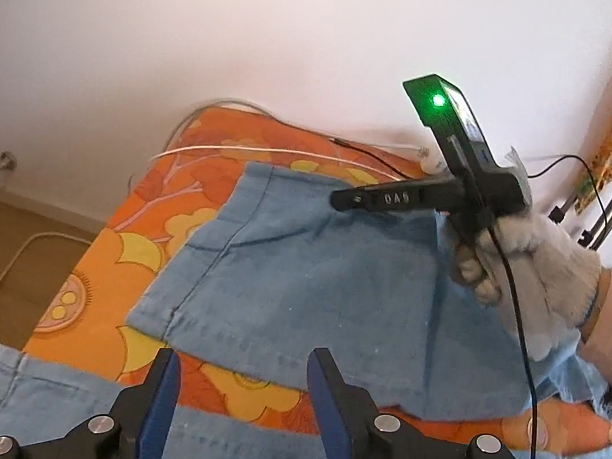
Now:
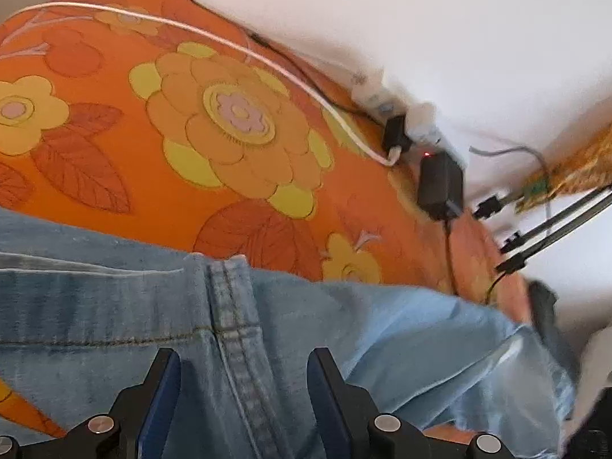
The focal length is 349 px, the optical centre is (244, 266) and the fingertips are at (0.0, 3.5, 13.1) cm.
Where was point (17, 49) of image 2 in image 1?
[179, 188]
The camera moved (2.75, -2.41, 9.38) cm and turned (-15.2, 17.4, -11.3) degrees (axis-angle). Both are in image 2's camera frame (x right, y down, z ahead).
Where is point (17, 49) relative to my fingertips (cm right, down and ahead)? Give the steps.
In image 1: (179, 188)
Lens distortion: too large to triangulate
Depth by eye ≈ 16.6 cm
Right of the camera ≈ -15.5 cm
Down from the camera ≈ -14.8 cm
From the fingertips = (right, down, depth) - fingertips = (-15.5, -14.8, 16.6) - (0.0, 3.5, 13.1) = (-15.5, -18.3, 3.5) cm
Between the fingers? no
